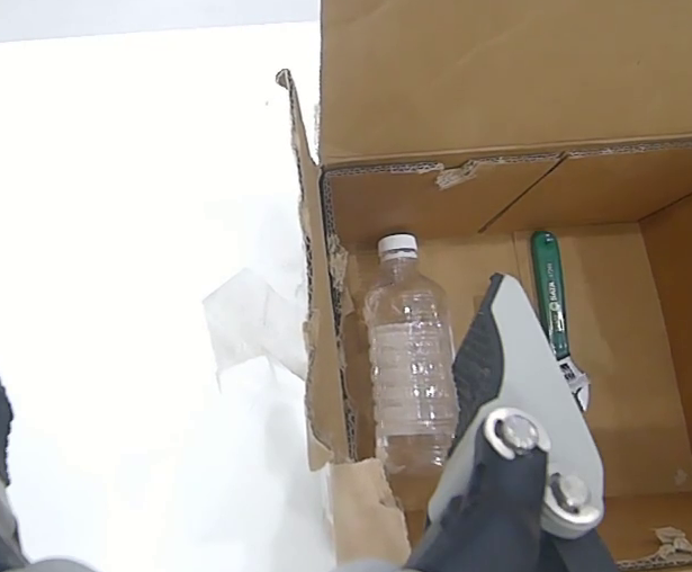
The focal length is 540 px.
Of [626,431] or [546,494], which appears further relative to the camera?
[626,431]

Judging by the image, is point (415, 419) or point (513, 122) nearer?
point (513, 122)

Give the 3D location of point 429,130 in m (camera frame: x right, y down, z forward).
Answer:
(0.049, -0.093, 0.334)

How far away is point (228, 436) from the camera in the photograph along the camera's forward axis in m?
0.445

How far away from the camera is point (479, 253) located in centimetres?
50.2

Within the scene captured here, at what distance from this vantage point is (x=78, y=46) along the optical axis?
50.1 cm

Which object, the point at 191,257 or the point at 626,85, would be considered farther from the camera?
the point at 191,257

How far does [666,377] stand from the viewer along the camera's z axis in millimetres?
498

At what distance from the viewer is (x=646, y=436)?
0.486 metres

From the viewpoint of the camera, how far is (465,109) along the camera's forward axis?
0.328 m

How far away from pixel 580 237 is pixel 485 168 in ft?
0.632

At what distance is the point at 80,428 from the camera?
0.427 metres

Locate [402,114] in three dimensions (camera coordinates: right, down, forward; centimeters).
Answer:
(3.3, -10.0, 32.2)

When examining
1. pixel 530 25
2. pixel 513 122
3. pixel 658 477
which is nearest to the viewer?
pixel 530 25

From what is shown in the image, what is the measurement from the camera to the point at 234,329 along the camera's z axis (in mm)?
463

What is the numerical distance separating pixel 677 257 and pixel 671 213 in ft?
0.118

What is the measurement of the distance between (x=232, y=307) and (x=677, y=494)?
0.376 meters

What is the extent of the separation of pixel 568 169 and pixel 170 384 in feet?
1.114

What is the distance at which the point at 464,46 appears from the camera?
297 millimetres

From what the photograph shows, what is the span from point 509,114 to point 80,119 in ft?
1.274

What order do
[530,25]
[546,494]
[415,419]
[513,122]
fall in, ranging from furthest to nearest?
[415,419] → [513,122] → [530,25] → [546,494]

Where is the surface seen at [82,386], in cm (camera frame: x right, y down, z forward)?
(-22.4, 8.9, 43.5)

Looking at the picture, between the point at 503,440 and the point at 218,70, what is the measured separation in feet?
1.660
